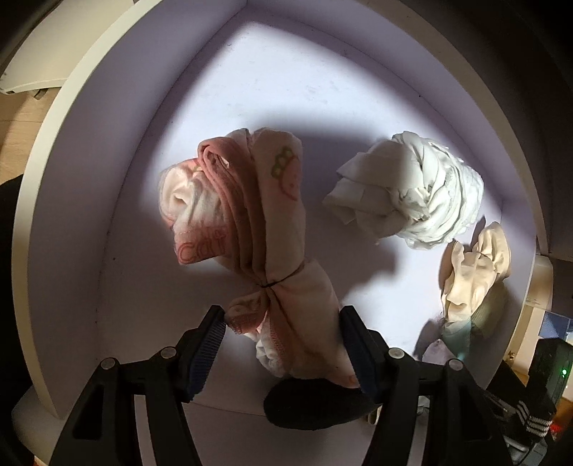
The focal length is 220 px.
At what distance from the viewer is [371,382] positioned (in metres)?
0.065

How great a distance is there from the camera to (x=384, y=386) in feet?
0.192

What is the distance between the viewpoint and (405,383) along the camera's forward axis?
5.4cm

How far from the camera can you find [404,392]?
0.050 metres

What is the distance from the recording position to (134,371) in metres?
0.058

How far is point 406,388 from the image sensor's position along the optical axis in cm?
5.1
